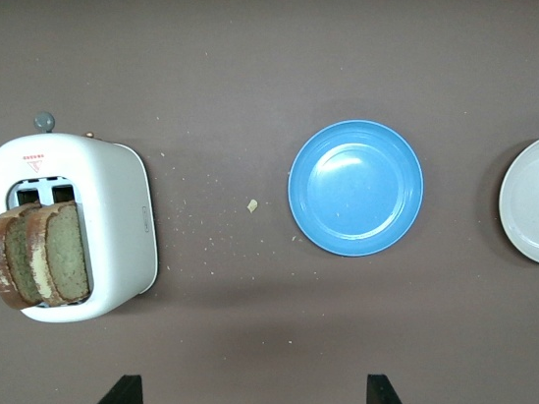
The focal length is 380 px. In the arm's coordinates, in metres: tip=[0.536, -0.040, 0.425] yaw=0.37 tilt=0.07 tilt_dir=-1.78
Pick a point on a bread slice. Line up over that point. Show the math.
Bread slice: at (5, 232)
Going straight down, the gripper lands at: (283, 239)
Error right in the image ≈ -0.270 m
Error up in the image ≈ 0.042 m
Image right, in the arm's axes = (cos(yaw), sin(yaw)) = (cos(0.37), sin(0.37)) = (0.932, 0.362)
Image up, in the arm's axes = (-sin(yaw), cos(yaw)) = (-0.362, 0.932)
Move = error right × image right + error up × image up = -0.270 × (0.932, 0.362) + 0.042 × (-0.362, 0.932) = (-0.267, -0.059) m
Goal = tip + move = (0.536, -0.040) + (-0.267, -0.059) = (0.269, -0.099) m
Distance to move = √((-0.267)² + (-0.059)²) = 0.273 m
Lined up to begin with (within 0.02 m)? 0.273 ≥ 0.02, so no
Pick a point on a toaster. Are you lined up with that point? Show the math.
Toaster: at (48, 168)
Going straight down, the gripper lands at: (283, 239)
Error right in the image ≈ -0.261 m
Error up in the image ≈ 0.108 m
Image right, in the arm's axes = (cos(yaw), sin(yaw)) = (cos(0.37), sin(0.37)) = (0.932, 0.362)
Image up, in the arm's axes = (-sin(yaw), cos(yaw)) = (-0.362, 0.932)
Move = error right × image right + error up × image up = -0.261 × (0.932, 0.362) + 0.108 × (-0.362, 0.932) = (-0.282, 0.006) m
Goal = tip + move = (0.536, -0.040) + (-0.282, 0.006) = (0.254, -0.034) m
Distance to move = √((-0.282)² + 0.006²) = 0.282 m
Lined up (within 0.02 m)? 0.282 ≥ 0.02, so no
